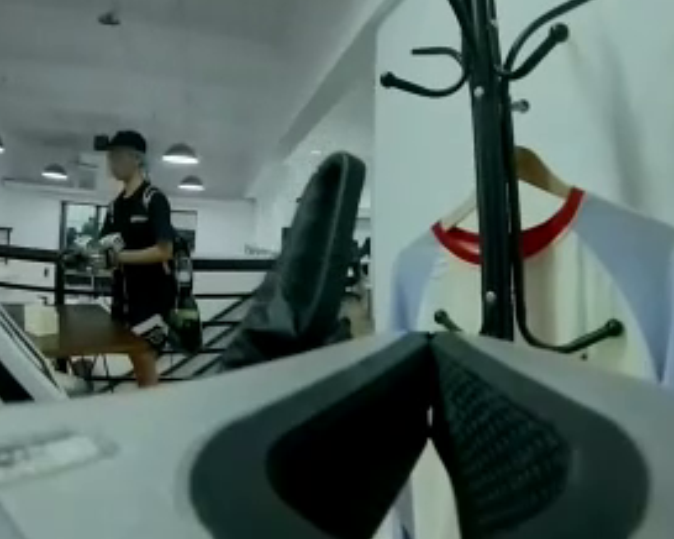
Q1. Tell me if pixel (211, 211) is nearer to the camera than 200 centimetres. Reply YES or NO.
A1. NO.

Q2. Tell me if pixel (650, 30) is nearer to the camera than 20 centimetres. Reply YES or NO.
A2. NO.

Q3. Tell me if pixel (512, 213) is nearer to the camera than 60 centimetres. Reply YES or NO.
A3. YES.

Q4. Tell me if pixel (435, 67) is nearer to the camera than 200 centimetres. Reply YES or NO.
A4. YES.

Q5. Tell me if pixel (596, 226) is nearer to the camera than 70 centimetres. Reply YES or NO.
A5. YES.

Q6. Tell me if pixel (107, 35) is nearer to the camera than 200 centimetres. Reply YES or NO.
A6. NO.

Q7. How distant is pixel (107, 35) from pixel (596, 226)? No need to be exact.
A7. It comes to 523 centimetres.

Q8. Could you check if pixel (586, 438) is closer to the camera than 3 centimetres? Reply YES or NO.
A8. NO.

